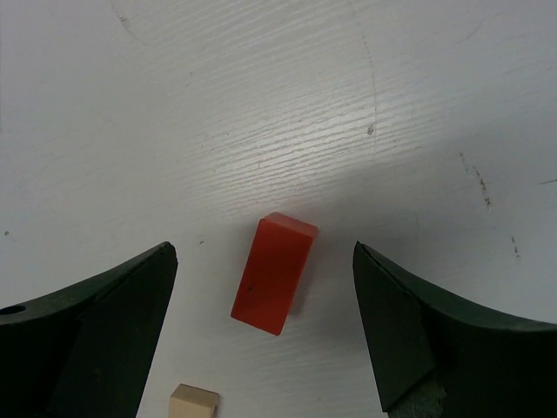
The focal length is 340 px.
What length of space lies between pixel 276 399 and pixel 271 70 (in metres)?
0.207

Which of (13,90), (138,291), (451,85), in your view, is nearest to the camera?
(138,291)

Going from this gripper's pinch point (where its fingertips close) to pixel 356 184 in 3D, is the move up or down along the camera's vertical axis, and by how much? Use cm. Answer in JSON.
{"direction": "up", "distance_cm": 3.4}

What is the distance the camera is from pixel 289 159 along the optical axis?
202 mm

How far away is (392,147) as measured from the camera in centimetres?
19.0

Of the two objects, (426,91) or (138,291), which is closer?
(138,291)

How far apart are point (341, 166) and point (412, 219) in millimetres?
50

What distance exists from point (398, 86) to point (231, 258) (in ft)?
0.460

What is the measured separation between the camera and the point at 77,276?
24.1 cm

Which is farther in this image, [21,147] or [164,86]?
[21,147]

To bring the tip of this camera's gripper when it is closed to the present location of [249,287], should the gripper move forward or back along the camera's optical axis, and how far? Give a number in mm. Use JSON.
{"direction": "forward", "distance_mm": 39}

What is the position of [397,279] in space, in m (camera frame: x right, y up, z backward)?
(0.036, -0.020, -0.103)

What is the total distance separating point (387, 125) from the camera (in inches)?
7.45

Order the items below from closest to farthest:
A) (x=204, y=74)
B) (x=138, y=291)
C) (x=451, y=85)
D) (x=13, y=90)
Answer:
1. (x=138, y=291)
2. (x=451, y=85)
3. (x=204, y=74)
4. (x=13, y=90)

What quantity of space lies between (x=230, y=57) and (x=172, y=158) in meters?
0.070

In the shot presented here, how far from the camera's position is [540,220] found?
0.180 meters

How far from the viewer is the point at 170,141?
0.215m

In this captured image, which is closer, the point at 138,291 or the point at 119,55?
the point at 138,291

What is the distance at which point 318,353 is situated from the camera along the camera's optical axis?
0.214 metres

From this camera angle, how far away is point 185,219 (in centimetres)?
21.9

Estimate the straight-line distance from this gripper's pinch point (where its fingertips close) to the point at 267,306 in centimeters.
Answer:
5.1

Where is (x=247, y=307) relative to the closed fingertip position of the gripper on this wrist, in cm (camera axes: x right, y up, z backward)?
(-1.1, -3.6, -4.1)

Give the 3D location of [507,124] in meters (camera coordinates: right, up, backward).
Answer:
(0.121, 0.047, -0.178)

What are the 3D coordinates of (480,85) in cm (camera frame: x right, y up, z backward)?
(10.7, 6.8, -17.8)

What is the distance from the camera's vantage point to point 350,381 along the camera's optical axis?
0.212m

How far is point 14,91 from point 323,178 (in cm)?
22.0

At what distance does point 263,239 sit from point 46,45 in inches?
7.73
